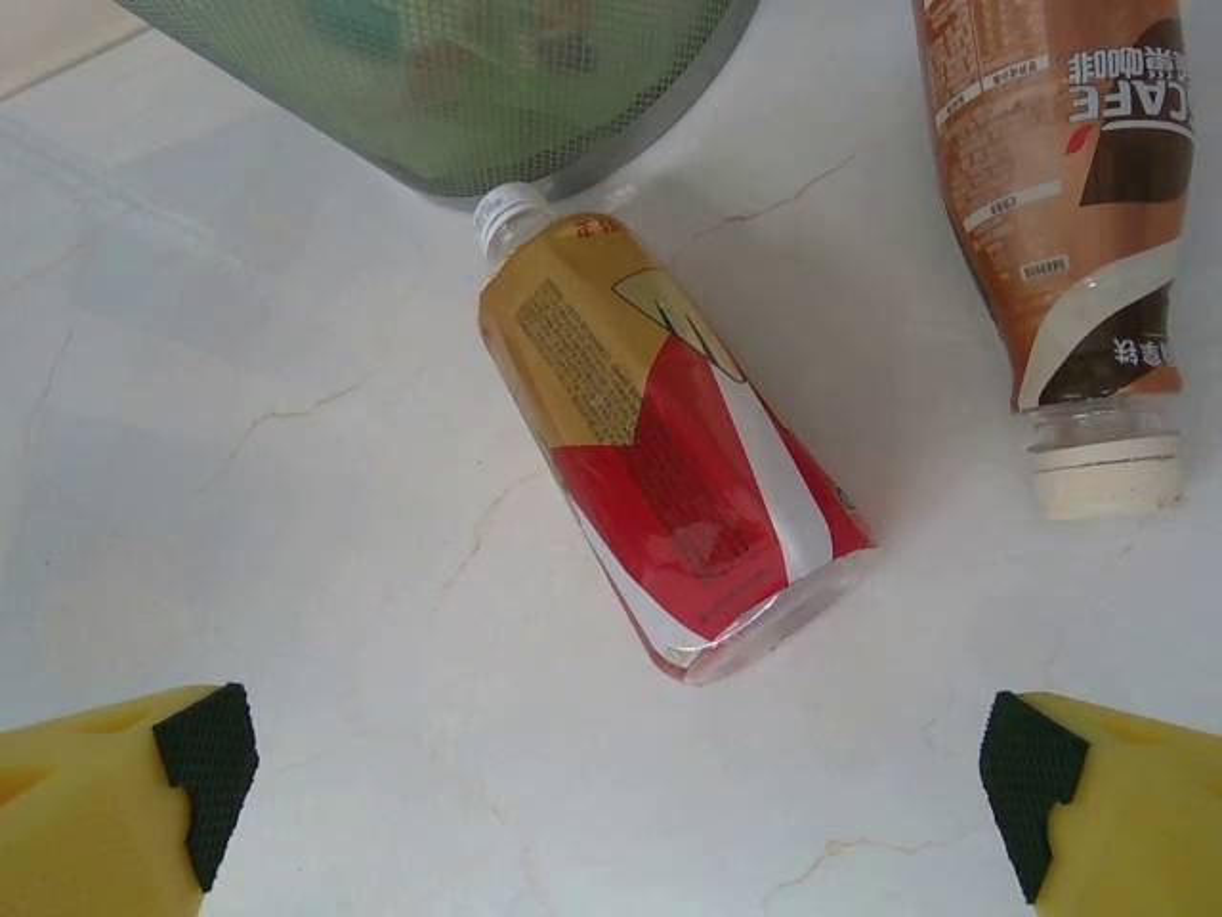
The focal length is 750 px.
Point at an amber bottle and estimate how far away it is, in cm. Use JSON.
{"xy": [669, 478], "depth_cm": 19.4}
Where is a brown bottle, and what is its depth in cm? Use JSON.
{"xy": [1051, 230], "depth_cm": 18.1}
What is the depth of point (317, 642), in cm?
32.7
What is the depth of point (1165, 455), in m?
0.177
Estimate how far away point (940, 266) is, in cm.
23.7
